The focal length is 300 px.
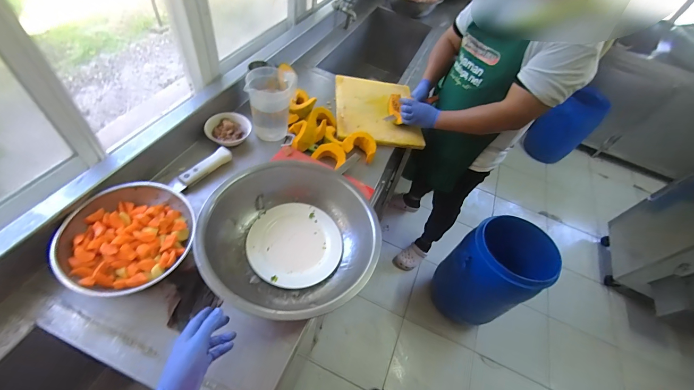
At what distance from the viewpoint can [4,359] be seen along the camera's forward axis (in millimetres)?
586

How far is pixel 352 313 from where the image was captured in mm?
1491

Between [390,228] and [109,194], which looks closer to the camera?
[109,194]

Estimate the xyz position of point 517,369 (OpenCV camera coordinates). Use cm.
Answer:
(87.4, 89.3, 154.1)

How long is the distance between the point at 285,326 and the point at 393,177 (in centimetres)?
88.5

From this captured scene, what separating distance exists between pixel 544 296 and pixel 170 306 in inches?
76.26

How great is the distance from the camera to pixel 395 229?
2.021m

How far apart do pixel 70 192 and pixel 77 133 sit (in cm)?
16.9

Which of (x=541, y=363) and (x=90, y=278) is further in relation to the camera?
(x=541, y=363)

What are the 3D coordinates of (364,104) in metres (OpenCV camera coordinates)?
(0.073, -0.372, 1.239)

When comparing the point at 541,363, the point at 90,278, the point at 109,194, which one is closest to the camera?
the point at 90,278

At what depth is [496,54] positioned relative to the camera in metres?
1.008

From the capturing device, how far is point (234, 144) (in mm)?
991

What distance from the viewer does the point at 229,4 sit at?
6.380ft

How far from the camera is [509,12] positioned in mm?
1003

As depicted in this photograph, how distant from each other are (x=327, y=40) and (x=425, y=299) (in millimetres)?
1525

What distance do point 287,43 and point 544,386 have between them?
204.6 cm

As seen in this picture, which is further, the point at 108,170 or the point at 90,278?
the point at 108,170

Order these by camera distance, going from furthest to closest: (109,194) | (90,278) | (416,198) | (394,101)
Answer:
(416,198) > (394,101) > (109,194) > (90,278)

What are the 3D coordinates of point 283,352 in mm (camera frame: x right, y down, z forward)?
(-143, 355, 676)

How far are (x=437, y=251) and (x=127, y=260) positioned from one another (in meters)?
1.563

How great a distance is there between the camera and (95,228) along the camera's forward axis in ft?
2.306

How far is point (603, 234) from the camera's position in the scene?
83.69 inches
